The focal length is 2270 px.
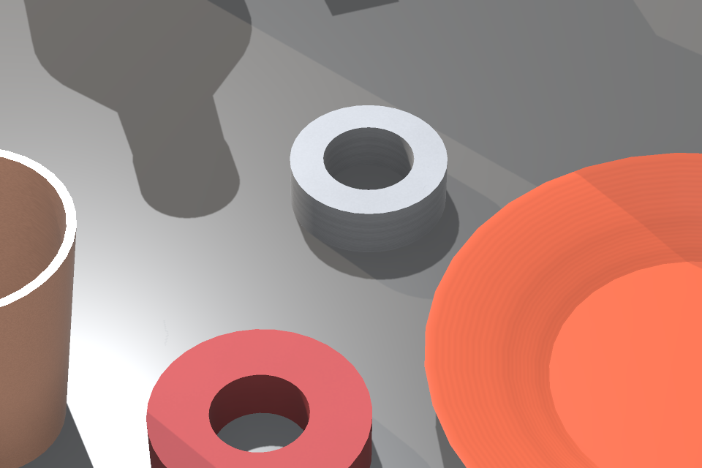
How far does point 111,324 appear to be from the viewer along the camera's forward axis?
77.0 centimetres

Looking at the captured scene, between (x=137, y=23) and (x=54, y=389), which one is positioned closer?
(x=54, y=389)

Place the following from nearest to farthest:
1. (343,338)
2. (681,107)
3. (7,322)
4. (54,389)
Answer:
(7,322) < (54,389) < (343,338) < (681,107)

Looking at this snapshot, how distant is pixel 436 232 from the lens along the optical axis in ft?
2.626

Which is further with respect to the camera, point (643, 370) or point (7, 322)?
point (643, 370)

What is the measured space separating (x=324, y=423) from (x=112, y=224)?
0.434ft

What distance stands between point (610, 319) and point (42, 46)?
0.252 metres

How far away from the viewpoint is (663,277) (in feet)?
2.557

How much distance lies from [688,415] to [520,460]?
62mm

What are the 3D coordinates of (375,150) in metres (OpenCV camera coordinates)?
(0.009, -0.030, 0.818)

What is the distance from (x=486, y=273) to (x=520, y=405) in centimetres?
5.5

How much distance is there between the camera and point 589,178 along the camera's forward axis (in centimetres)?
79.7

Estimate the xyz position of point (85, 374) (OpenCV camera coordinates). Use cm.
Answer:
(-8.8, 4.7, 75.4)

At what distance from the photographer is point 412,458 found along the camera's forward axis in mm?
729

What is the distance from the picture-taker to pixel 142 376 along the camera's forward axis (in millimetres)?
753

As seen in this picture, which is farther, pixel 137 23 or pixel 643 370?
pixel 137 23

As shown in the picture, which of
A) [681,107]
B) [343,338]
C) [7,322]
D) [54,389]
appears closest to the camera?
[7,322]

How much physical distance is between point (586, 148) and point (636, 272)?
0.067 metres

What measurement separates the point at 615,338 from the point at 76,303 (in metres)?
0.183

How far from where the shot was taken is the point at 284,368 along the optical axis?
730 mm

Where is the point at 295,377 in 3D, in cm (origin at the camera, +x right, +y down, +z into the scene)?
(-1.8, 4.6, 72.8)

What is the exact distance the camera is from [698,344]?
0.758 metres

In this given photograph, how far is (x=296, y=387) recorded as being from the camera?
2.381ft
